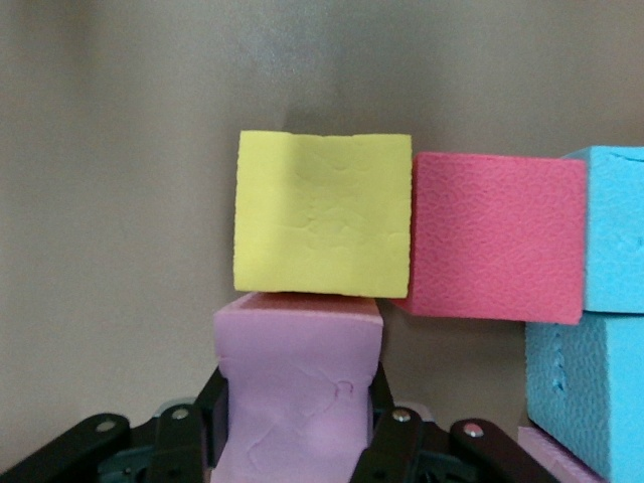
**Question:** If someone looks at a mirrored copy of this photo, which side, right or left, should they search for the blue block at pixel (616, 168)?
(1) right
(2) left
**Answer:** (2)

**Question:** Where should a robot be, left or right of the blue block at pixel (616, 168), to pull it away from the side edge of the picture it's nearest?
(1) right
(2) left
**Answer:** (2)

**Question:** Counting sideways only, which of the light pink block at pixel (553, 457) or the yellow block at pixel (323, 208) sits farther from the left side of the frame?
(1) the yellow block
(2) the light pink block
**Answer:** (2)

